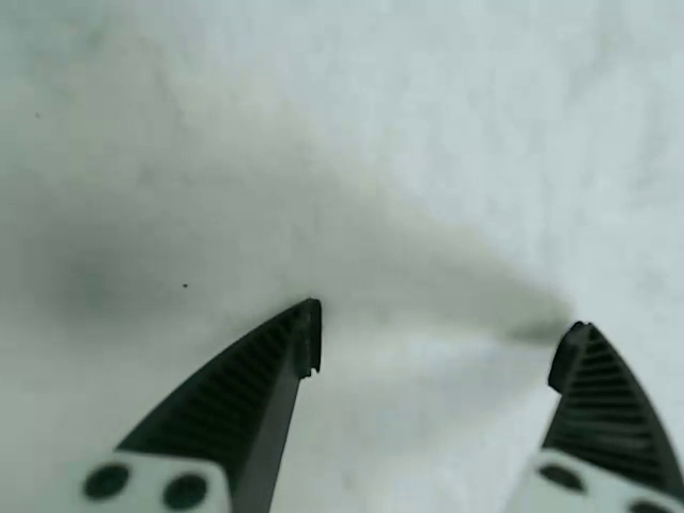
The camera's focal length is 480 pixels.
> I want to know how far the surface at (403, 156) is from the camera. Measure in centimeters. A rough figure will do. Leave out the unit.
10
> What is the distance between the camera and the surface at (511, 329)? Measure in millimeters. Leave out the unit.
118
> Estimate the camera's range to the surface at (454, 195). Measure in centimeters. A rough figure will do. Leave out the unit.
11
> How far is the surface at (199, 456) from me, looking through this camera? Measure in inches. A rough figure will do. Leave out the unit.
3
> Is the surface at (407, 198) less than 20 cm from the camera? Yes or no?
Yes
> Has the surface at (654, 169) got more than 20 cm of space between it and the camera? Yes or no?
No
